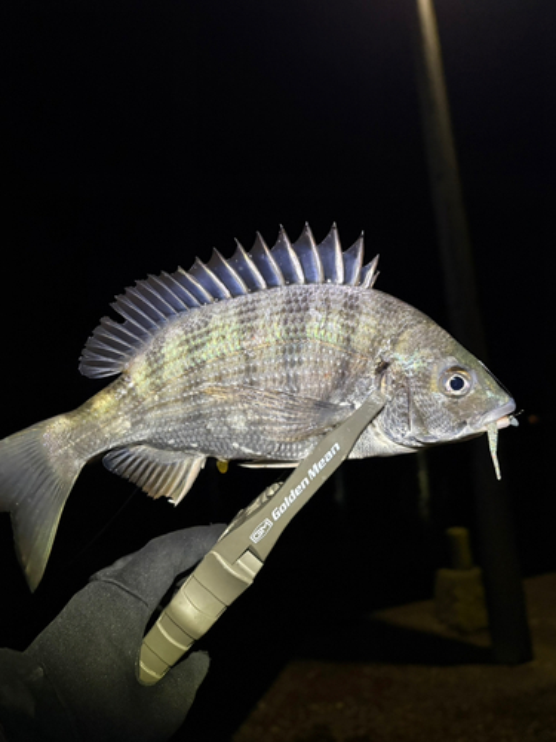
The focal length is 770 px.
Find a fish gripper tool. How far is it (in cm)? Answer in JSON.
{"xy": [245, 549], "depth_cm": 45.1}
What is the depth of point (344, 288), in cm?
50.6
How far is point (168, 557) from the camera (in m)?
0.51
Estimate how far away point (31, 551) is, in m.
0.47
